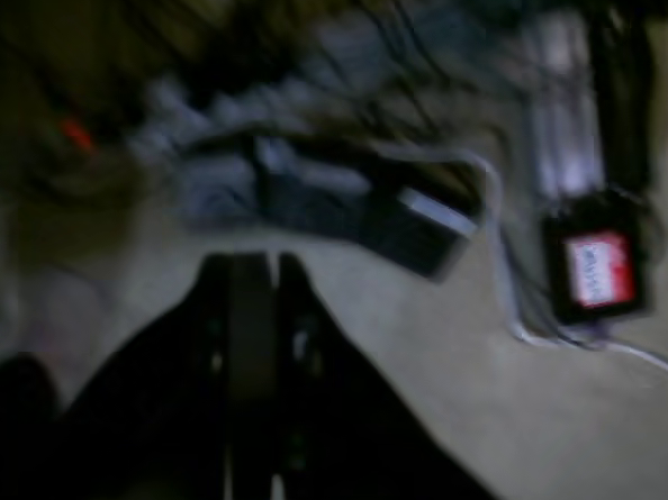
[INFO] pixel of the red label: [596, 270]
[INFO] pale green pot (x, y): no pale green pot in view
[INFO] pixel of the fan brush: not in view
